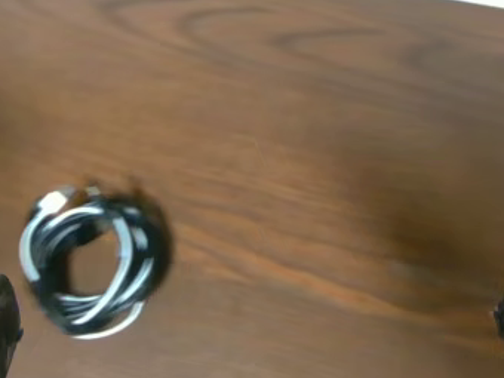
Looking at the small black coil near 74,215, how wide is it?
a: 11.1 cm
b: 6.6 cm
a
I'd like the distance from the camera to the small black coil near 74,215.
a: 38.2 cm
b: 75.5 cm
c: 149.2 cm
a
